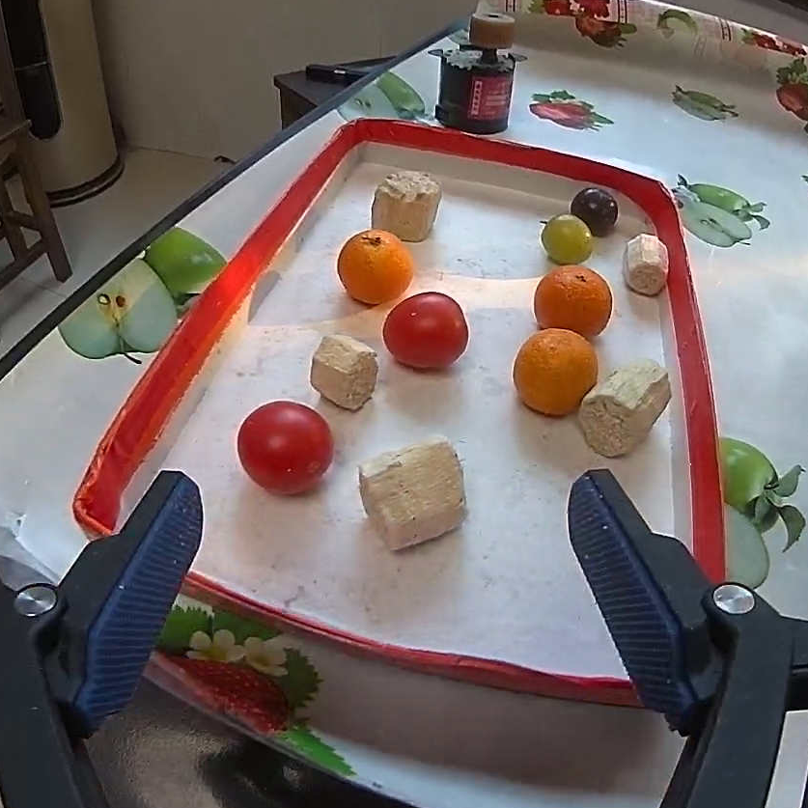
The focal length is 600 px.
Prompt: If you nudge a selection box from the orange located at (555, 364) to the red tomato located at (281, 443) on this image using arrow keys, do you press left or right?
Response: Left

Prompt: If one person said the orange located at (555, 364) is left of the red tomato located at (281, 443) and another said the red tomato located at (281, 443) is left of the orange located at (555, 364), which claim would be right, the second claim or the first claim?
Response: The second claim

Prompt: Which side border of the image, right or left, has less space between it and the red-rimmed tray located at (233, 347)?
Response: Left

